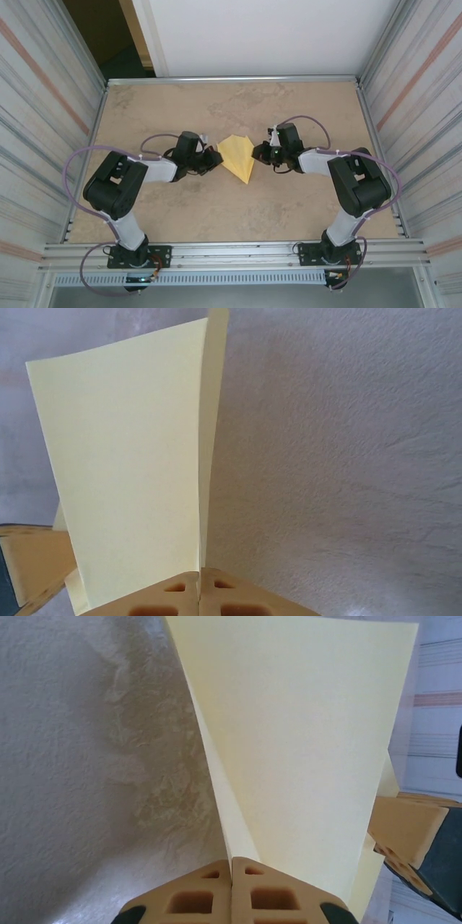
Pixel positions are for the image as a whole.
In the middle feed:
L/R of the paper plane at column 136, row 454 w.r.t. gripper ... Left
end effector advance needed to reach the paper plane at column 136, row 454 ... 7.5 cm
